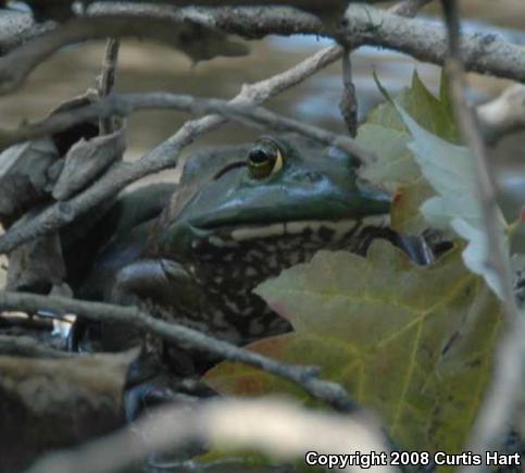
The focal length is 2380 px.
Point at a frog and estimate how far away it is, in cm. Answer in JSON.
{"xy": [237, 237], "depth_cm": 66.0}
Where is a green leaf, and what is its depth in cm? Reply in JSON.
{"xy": [384, 340], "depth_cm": 57.1}
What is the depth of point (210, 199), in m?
0.673
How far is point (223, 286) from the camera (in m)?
0.669
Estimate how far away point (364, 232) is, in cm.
64.5
